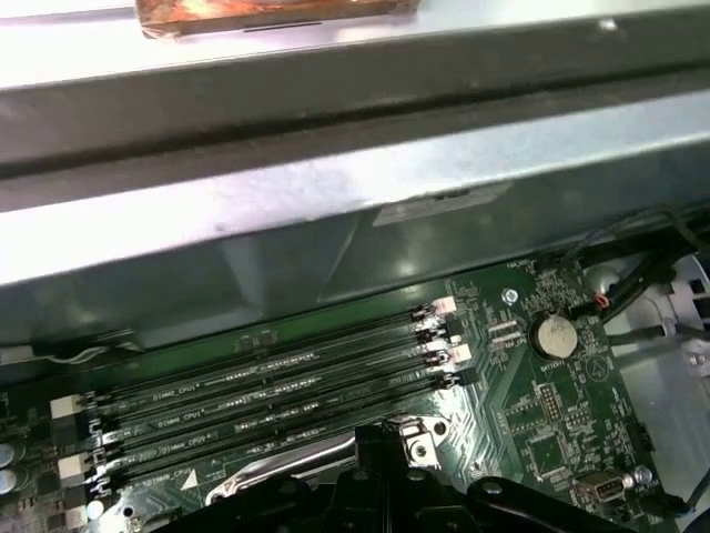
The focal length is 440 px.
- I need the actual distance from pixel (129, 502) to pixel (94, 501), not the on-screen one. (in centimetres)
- 1.3 centimetres
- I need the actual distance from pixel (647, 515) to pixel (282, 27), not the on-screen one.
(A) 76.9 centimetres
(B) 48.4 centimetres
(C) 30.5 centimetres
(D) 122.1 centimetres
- (C)
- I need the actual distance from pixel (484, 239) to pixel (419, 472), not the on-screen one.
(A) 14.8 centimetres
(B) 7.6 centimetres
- (B)
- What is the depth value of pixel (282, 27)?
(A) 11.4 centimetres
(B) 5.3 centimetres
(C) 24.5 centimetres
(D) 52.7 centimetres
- (C)
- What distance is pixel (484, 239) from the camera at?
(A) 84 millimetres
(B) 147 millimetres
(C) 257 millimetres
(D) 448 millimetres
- (B)
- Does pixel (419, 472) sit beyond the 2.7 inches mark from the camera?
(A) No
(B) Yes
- (B)
